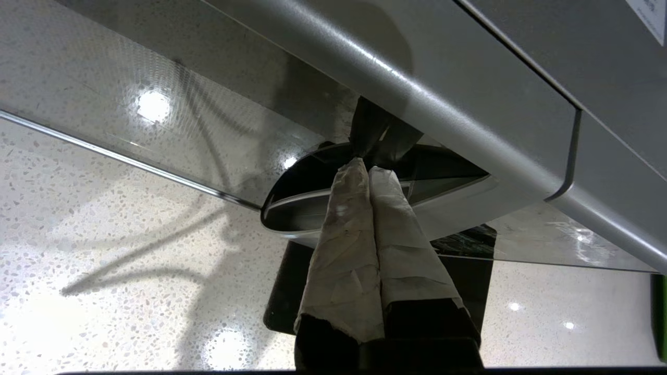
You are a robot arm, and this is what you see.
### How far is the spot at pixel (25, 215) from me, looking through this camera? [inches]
I'd say 10.2 in.

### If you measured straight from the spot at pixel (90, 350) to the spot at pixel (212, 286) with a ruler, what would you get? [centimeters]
Roughly 10.2 cm in a straight line.

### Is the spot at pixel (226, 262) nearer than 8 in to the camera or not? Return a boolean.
False

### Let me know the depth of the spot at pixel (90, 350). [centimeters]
The depth is 27.1 cm.

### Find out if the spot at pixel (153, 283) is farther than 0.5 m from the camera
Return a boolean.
False

